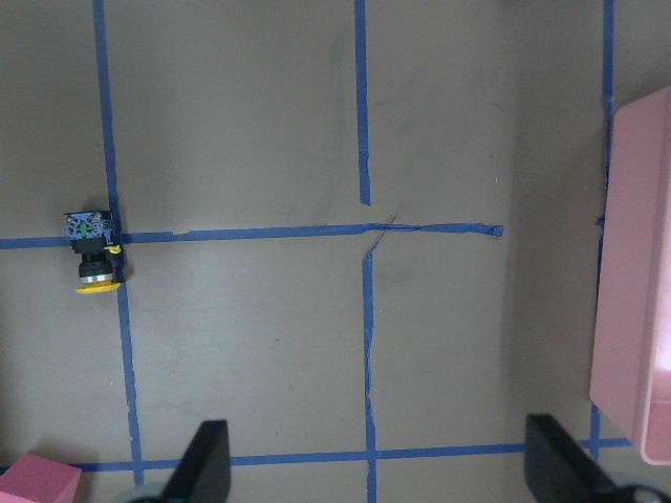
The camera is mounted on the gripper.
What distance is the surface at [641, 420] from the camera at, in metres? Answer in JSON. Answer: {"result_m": 0.404}
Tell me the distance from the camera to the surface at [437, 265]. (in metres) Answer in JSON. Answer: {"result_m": 0.482}
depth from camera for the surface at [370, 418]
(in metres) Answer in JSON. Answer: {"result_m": 0.501}
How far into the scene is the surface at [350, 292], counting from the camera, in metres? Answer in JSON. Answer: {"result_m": 0.484}
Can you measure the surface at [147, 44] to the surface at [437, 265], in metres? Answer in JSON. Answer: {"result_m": 0.345}
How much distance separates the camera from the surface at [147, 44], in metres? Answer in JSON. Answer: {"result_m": 0.450}
